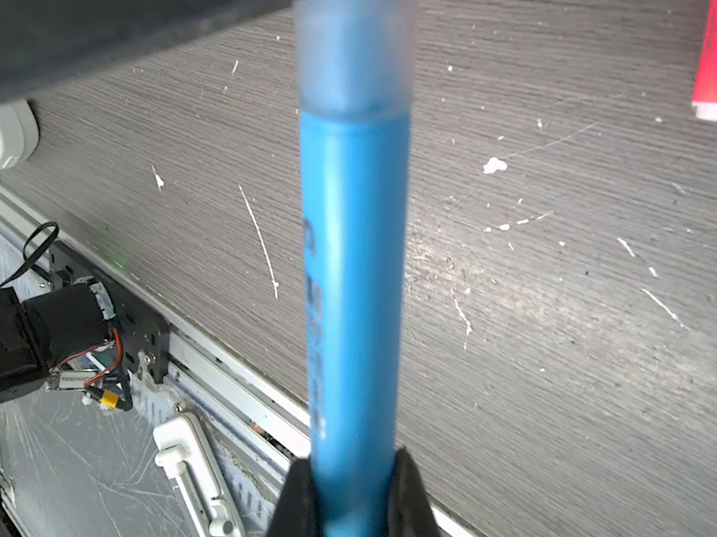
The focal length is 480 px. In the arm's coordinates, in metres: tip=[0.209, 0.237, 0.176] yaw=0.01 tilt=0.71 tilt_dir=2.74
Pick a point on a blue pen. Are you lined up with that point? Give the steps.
Blue pen: at (356, 295)
Where the gripper would land if lowered vertically: (563, 263)
Error right in the picture ≈ 0.013 m (as if seen from straight overhead; perspective puts the point's pixel left of the landing spot)
Error up in the picture ≈ 0.044 m (as if seen from straight overhead; perspective puts the point's pixel below the landing spot)
Picture right, in the arm's axes = (cos(yaw), sin(yaw)) = (cos(0.01), sin(0.01)) = (1.000, 0.010)
Picture up, in the arm's axes = (-sin(yaw), cos(yaw)) = (-0.010, 1.000)
Move = error right × picture right + error up × picture up = 0.013 × (1.000, 0.010) + 0.044 × (-0.010, 1.000) = (0.013, 0.044) m
Goal = tip + move = (0.209, 0.237) + (0.013, 0.044) = (0.222, 0.281) m
Length of the move = √(0.013² + 0.044²) = 0.046 m
Lined up (within 0.02 m)? 0.046 ≥ 0.02, so no
